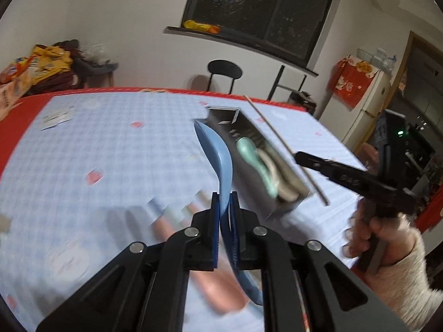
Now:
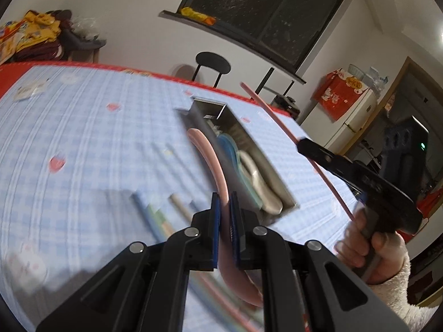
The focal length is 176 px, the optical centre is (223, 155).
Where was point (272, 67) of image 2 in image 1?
[282, 65]
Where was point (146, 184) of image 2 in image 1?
[176, 186]
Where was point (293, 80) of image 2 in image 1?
[305, 74]
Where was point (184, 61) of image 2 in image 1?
[196, 72]
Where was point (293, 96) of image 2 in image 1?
[308, 91]
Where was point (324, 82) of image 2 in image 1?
[336, 71]
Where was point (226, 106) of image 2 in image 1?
[239, 110]
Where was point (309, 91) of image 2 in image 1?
[323, 83]
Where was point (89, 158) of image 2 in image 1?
[123, 169]
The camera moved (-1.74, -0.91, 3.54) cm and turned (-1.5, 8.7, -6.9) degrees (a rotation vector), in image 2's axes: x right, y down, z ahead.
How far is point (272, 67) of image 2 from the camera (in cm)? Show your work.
Match in image 1: (282, 65)
Lens distortion: too large to triangulate
Estimated depth ≈ 142.9 cm
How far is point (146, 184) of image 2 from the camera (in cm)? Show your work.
Match in image 1: (176, 186)
Lens distortion: too large to triangulate
Estimated depth ≈ 20.7 cm
